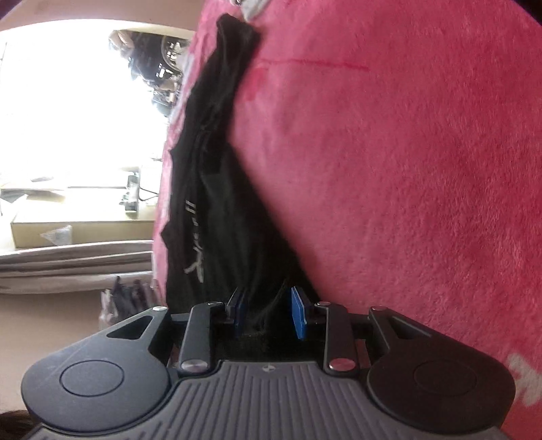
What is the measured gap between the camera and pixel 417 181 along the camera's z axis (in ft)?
0.35

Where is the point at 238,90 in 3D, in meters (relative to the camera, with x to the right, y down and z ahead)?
(-0.044, -0.178, 0.277)

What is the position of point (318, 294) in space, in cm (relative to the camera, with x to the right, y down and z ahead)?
(3.0, 4.1, 16.6)

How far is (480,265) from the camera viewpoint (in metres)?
0.08

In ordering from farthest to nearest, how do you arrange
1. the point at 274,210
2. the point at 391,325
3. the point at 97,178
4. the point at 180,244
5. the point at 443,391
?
the point at 97,178 → the point at 180,244 → the point at 274,210 → the point at 391,325 → the point at 443,391

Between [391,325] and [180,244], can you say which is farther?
[180,244]

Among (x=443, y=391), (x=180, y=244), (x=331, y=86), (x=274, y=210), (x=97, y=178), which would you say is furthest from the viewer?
(x=97, y=178)

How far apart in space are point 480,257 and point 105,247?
1.95 meters

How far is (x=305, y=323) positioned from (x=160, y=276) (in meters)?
0.72

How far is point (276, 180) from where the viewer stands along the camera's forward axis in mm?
200

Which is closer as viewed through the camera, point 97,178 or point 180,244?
point 180,244

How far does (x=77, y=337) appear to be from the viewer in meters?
1.15

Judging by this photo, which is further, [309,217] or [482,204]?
[309,217]

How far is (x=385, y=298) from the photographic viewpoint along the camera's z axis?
0.12 m

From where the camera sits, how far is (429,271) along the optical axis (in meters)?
0.10

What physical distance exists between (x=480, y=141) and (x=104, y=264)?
75.40 inches

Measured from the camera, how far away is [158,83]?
1573mm

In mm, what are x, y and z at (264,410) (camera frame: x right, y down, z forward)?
(-2, 35, 41)

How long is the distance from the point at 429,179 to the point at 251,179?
6.46 inches

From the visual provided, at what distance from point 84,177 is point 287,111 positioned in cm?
283.9

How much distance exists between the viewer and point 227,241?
10.86 inches

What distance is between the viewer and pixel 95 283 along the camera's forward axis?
4.482 feet

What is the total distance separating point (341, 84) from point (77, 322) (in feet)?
6.16
